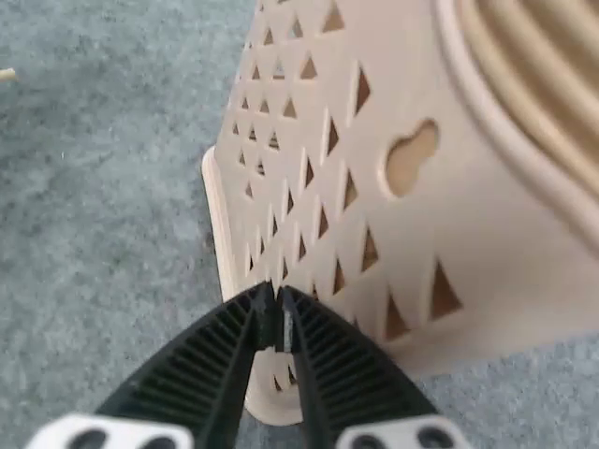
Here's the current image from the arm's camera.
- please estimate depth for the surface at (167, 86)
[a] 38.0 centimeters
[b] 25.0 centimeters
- [b] 25.0 centimeters
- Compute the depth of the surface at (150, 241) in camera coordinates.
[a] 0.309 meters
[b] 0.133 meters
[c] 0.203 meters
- [c] 0.203 meters
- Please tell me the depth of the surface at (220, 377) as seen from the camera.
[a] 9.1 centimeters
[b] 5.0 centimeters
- [a] 9.1 centimeters
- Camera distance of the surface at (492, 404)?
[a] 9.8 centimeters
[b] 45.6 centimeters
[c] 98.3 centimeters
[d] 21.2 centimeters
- [d] 21.2 centimeters
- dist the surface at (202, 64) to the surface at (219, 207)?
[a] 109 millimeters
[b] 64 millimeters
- [a] 109 millimeters
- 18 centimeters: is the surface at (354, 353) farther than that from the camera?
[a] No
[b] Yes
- [a] No
